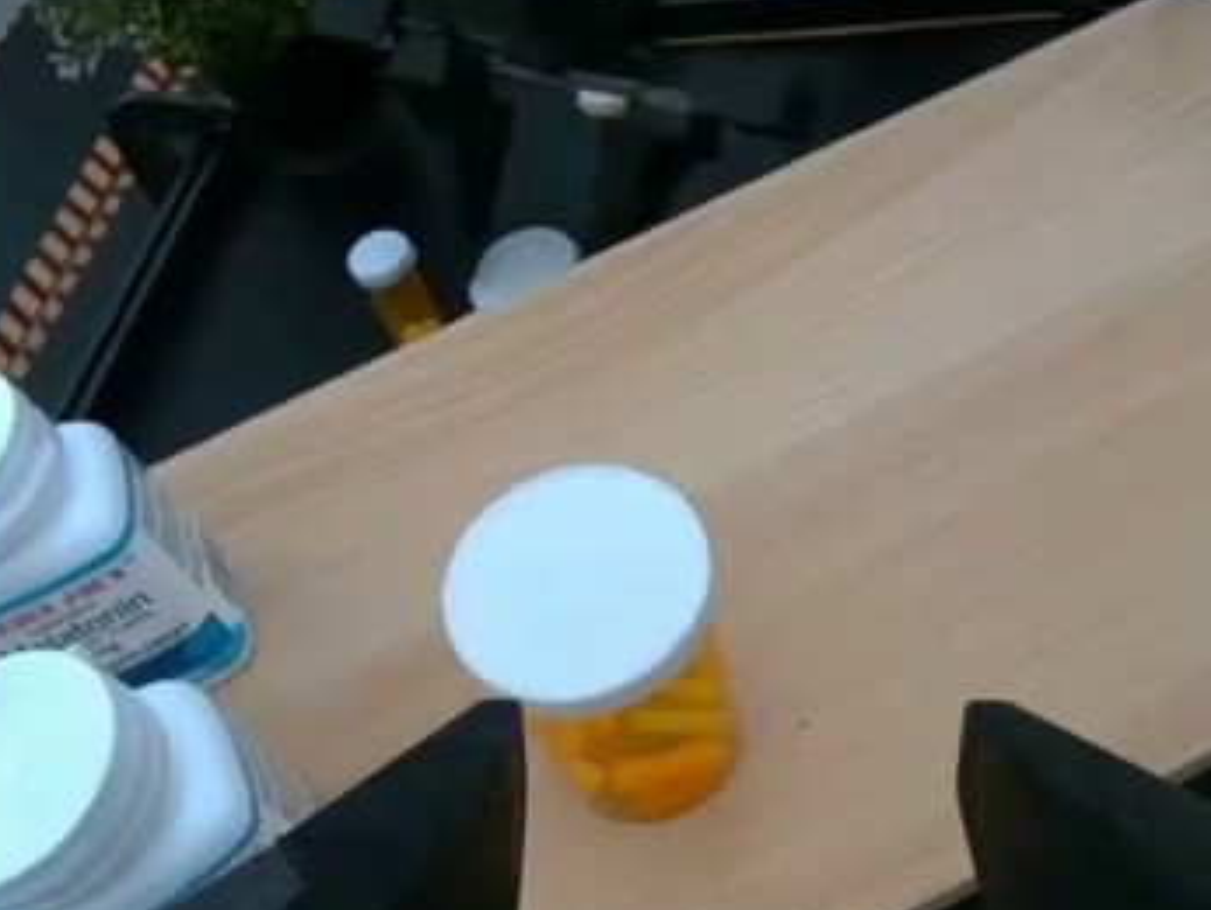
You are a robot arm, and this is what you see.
Prompt: Which is the far one, the white cap at (579, 575) or the small orange bottle at (386, 260)?
Response: That's the small orange bottle.

Prompt: Looking at the white cap at (579, 575), how wide is it?
Response: My estimate is 0.04 m.

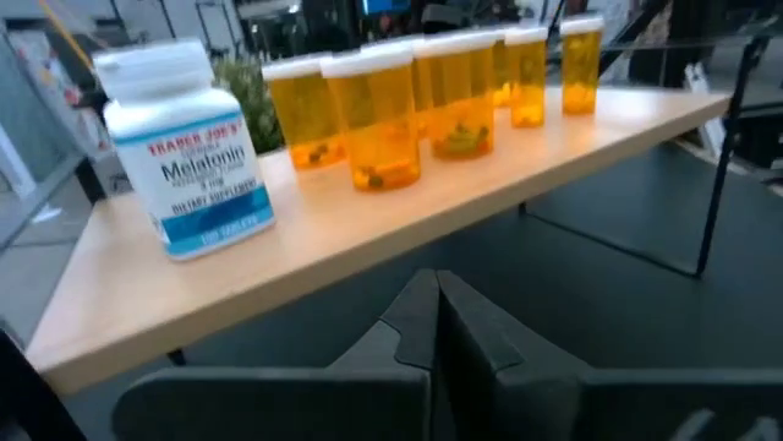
Prompt: Looking at the white bottle, how wide is it?
Response: My estimate is 0.05 m.

